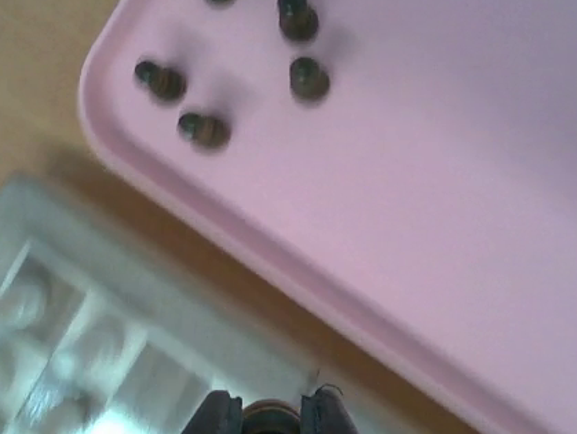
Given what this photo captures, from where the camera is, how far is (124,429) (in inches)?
7.86

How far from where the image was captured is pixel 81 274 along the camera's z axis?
20.2 cm

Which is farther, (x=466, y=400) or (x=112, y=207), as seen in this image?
(x=112, y=207)

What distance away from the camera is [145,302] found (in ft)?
0.65

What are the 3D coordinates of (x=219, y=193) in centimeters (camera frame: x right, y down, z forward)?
(-2.8, -0.9, 21.8)

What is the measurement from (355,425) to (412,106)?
0.12 meters

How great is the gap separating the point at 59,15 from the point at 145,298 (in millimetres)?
130

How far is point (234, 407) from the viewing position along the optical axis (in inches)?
3.21

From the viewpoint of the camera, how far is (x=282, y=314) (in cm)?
21.7

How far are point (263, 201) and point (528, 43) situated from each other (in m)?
0.12

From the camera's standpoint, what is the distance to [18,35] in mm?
234

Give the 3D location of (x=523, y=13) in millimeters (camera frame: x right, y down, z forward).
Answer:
(87, -75, 203)

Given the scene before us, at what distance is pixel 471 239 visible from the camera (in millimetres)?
205

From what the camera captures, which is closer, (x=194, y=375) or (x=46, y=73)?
(x=194, y=375)

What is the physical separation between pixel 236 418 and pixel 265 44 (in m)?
0.17

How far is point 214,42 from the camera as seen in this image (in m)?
0.22

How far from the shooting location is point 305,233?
0.21 metres

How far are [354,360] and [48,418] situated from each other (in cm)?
12.1

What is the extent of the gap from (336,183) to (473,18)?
8.0cm

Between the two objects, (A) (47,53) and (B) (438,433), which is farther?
(A) (47,53)

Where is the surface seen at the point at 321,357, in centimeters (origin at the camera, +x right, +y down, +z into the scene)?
(1.3, 5.6, 21.4)
